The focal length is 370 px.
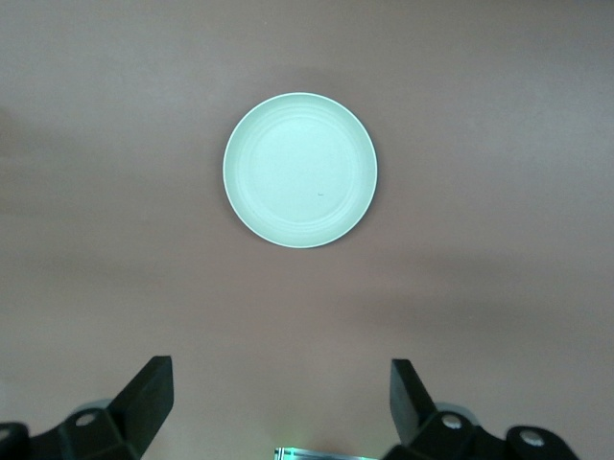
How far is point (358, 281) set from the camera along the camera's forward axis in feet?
1.970

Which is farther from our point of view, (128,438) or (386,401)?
(386,401)

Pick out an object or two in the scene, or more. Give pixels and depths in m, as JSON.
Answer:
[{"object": "green plate", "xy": [299, 170], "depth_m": 0.563}]

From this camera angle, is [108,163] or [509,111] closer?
[509,111]

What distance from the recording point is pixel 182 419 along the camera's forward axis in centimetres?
66.8

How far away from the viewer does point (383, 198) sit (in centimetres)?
57.2

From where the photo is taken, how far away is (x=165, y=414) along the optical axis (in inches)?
5.54

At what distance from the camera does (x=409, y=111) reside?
1.788 feet

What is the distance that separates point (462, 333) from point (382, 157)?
319 millimetres

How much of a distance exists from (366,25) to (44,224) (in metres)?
0.590

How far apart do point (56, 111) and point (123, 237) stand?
0.704 ft

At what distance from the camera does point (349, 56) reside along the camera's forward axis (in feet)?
1.745

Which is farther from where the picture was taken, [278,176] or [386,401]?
[386,401]

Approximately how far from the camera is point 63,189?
58.7 cm

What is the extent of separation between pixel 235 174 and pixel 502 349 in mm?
520

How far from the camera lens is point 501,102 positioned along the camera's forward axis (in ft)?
1.764

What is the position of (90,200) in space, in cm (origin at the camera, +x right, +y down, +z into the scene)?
(-35.0, -4.9, 58.9)

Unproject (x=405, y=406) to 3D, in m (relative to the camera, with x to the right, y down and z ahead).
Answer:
(0.032, 0.059, 0.124)
